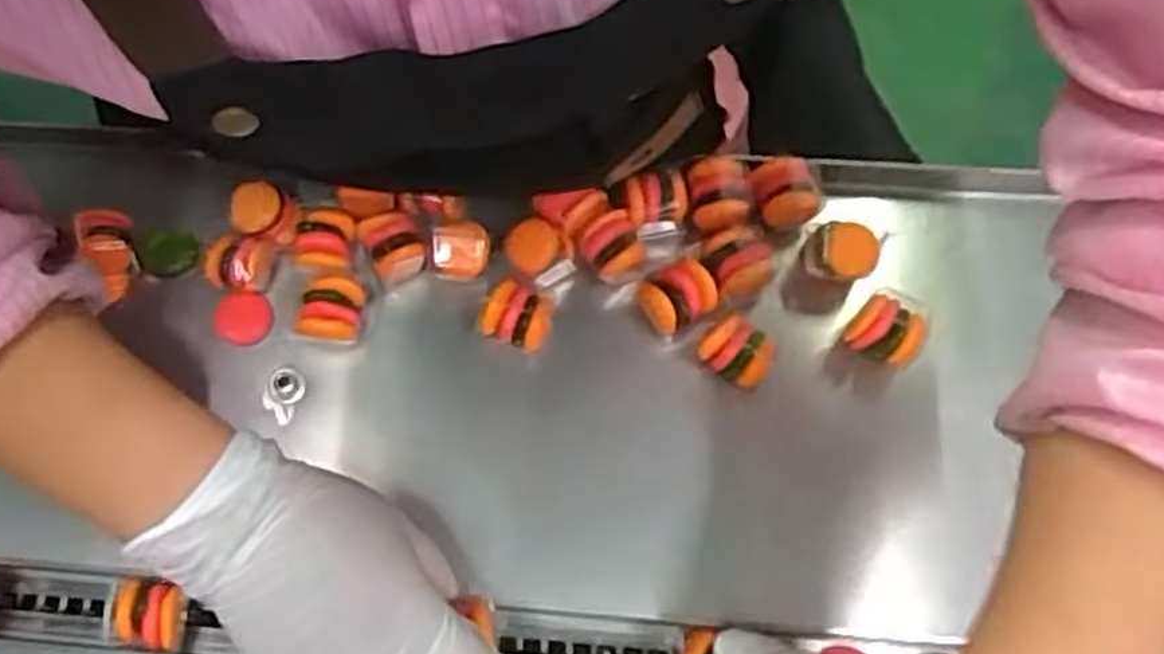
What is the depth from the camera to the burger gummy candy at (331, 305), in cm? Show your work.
Edges: (296, 309), (364, 308)
Physical size across the line of sight ~ 3.5 cm
Size in pixels = sqrt((364 - 296)**2 + (309 - 308)**2) = 68 px
Focal length ~ 940 px
Depth = focal length * physical size / size in pixels = 940 * 3.5 / 68 = 48.4 cm
